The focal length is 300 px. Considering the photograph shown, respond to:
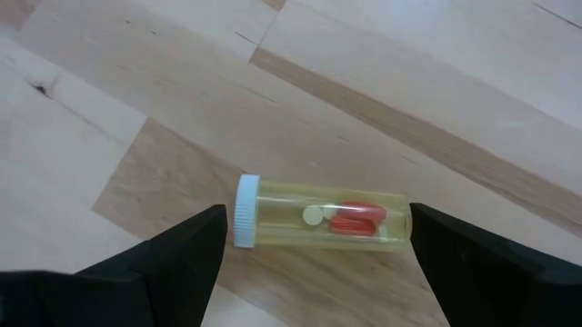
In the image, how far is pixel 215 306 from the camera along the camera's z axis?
0.119 m

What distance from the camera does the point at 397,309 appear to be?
119mm

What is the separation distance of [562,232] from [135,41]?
0.205m

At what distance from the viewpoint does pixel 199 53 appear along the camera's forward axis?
13.4 centimetres

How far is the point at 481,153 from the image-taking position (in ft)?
0.418

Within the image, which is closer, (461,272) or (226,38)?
(461,272)

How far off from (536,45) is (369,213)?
11.4cm

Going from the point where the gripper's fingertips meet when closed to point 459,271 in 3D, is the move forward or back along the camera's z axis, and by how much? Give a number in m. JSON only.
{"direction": "back", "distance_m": 0.032}

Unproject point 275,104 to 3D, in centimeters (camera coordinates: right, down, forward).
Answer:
(-0.8, -2.7, 13.1)

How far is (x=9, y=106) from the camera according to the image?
0.131 meters

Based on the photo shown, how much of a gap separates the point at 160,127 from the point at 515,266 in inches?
5.17

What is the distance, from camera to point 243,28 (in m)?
0.136

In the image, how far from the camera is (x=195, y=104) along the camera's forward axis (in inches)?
5.16

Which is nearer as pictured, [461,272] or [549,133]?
[461,272]

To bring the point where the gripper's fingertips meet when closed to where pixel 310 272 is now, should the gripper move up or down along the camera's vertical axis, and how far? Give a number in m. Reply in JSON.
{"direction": "down", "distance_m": 0.024}

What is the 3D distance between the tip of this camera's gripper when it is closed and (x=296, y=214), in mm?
9

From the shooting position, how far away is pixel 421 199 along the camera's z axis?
0.410 feet

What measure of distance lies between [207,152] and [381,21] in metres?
0.100

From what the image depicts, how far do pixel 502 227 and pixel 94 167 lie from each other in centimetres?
17.7

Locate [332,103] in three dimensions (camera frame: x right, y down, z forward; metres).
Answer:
(0.017, -0.028, 0.131)

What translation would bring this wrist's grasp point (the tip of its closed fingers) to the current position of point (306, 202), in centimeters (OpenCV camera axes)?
(-0.5, -0.5, 0.3)

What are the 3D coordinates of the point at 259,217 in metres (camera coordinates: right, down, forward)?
(-0.013, 0.019, 0.112)

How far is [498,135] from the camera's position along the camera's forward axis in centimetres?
12.9

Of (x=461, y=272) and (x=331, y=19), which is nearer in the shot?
(x=461, y=272)

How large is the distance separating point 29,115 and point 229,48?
0.094 m
